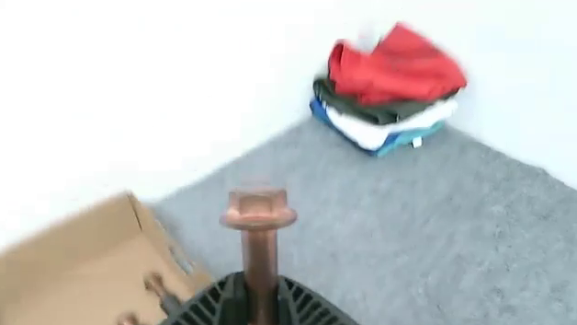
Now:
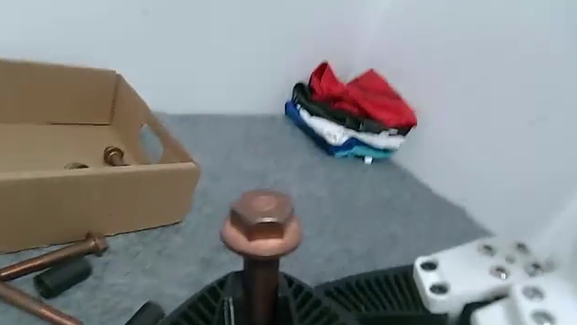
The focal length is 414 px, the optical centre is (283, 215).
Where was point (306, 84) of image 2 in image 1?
[325, 77]
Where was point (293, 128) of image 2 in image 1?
[325, 132]
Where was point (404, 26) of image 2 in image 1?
out of view
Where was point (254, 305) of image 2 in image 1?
moved
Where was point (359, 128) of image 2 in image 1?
[397, 120]
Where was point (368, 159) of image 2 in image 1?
[418, 141]
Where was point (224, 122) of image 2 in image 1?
[251, 164]
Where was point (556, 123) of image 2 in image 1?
out of view
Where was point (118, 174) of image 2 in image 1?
out of view
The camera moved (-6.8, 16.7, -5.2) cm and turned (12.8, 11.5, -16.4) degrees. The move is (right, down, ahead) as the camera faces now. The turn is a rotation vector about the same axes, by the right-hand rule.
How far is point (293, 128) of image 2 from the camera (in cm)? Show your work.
Match in image 1: (325, 132)
Lens distortion: small
With the camera's turn undone = (325, 132) rotated by (-12.8, -11.5, 16.4) degrees = (251, 228)
Shift in y = 228 - 128 = 100 px
Pixels from centre = 228 - 215 = 13 px
Depth = (focal length * move down - pixels from centre * move ahead) / shift = (414 * 16.7 - 13 * (-5.2)) / 100 = (6913.8 - (-67.6)) / 100 = 6981.4 / 100 = 69.8 cm
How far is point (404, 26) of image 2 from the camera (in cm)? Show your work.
Match in image 1: out of view, so can't triangulate
Depth by eye ≈ 70.3 cm
